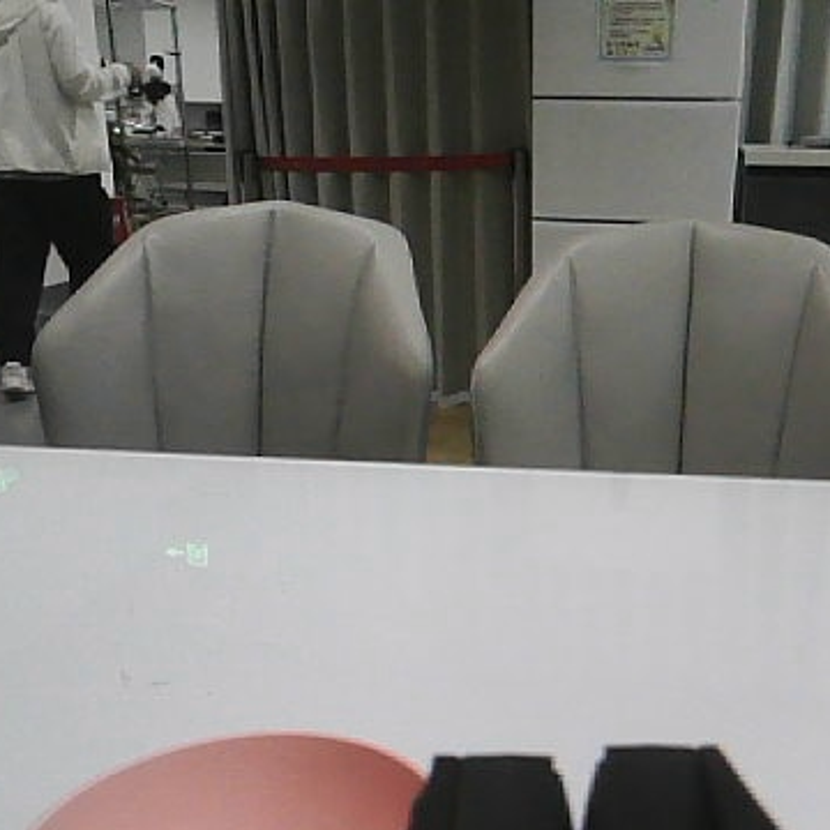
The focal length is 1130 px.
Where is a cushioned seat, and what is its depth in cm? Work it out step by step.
Location: (247, 328)
Endpoints: (50, 319), (428, 334)
Size in pixels = √((428 − 50)² + (334 − 319)²) = 378 px
Real size ≈ 44.4 cm
Distance = focal length × real size ÷ size in pixels = 1130 × 44.4 ÷ 378 = 132.7 cm
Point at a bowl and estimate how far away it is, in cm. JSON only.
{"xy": [259, 819], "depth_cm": 41.3}
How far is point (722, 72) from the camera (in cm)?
298.4
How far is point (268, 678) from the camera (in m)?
0.58
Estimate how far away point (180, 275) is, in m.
1.40
